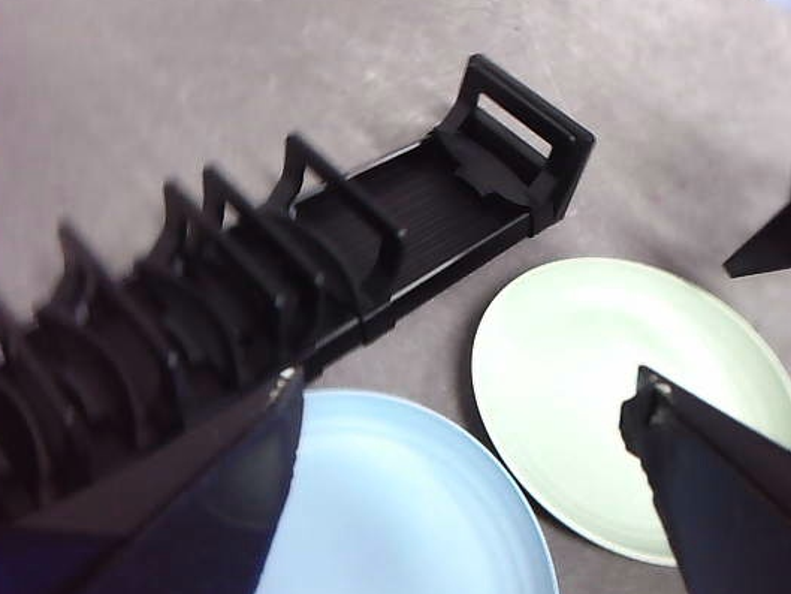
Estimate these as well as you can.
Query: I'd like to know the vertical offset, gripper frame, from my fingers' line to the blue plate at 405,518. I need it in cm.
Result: down: 17.2 cm
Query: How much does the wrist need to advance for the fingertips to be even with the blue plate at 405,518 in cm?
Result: 15.9 cm
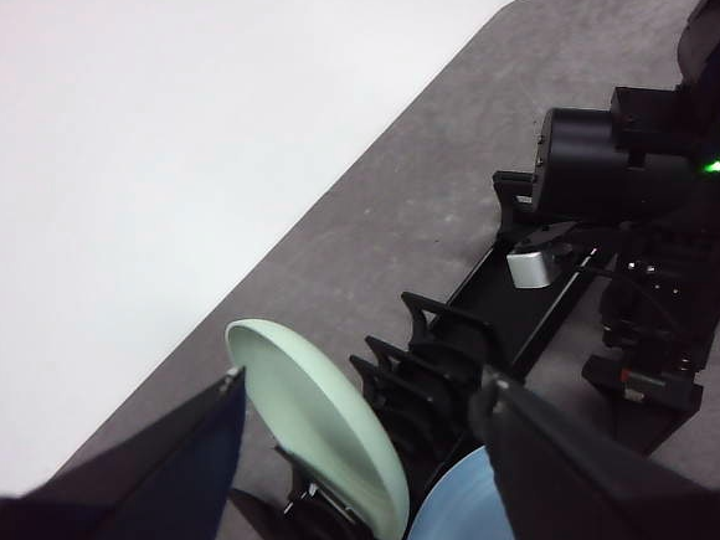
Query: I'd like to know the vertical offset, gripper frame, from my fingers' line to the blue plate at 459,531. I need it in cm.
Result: down: 26.4 cm
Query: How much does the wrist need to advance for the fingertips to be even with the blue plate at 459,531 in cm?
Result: 21.9 cm
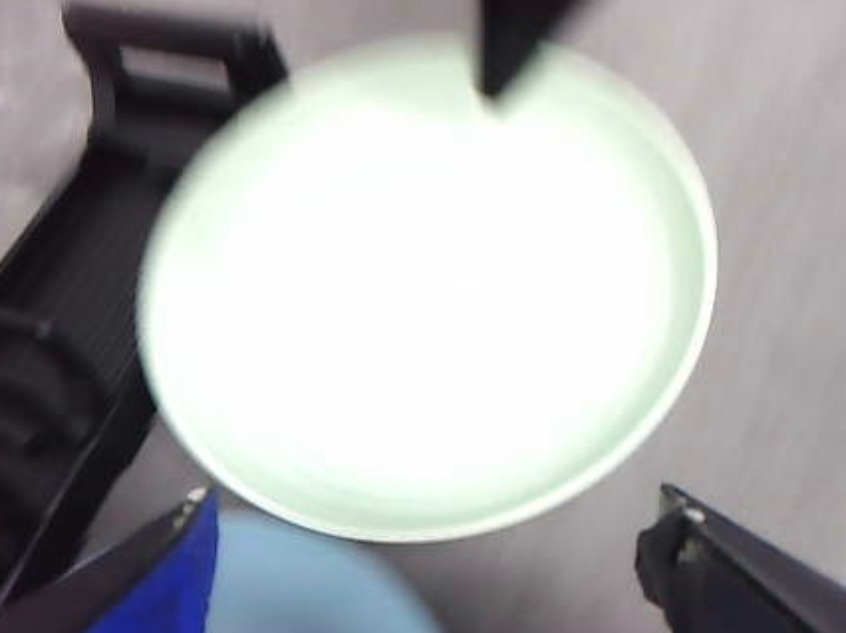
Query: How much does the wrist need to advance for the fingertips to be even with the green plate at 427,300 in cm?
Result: 19.3 cm
